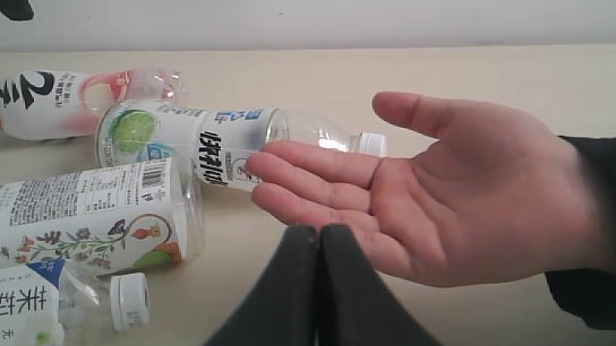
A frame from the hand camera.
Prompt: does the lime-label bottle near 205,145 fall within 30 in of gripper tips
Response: Yes.

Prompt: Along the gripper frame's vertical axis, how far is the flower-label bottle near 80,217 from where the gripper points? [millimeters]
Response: In gripper coordinates, the vertical correction needed to align with the flower-label bottle near 80,217 is 105 mm down.

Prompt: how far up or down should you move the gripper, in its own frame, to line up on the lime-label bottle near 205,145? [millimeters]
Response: The up/down offset of the lime-label bottle near 205,145 from the tool axis, in the tool frame, is 97 mm down.

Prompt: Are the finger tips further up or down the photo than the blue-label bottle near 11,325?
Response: The finger tips are further up in the photo.

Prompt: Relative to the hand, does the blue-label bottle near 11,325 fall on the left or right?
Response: From what I can see, left.

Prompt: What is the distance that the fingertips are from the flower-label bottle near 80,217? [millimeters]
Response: Looks like 259 mm.

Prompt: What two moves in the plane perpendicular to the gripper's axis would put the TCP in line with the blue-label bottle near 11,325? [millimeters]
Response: The alignment correction needed for the blue-label bottle near 11,325 in the gripper's frame is 152 mm left and 130 mm down.

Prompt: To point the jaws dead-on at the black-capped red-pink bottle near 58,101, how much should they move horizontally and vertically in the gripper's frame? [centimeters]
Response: The gripper should go 21.3 cm left and 8.6 cm down.

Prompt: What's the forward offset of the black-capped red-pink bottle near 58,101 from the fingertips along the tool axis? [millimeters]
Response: Still 350 mm.

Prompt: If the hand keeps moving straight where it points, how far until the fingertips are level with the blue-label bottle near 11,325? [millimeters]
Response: About 130 mm.

